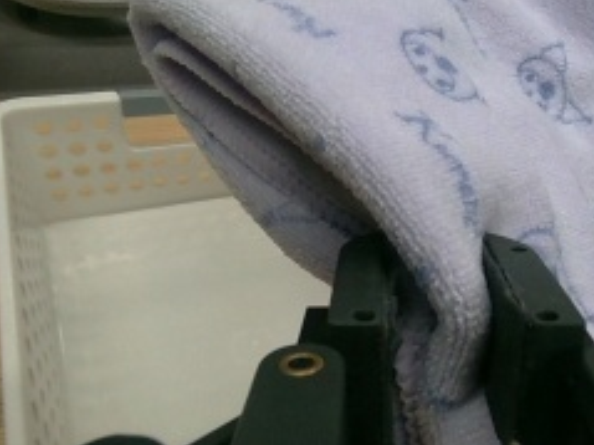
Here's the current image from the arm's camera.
1. At which pixel can you see the towel, and how far away, in metres?
(545, 110), 0.15 m
2. How far does point (3, 170) lie from the point of view of this shot? I need it in metres. A rough figure will do. Just the number.
0.28
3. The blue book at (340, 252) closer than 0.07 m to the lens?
no blue book in this image
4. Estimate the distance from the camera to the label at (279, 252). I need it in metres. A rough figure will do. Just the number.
not in frame
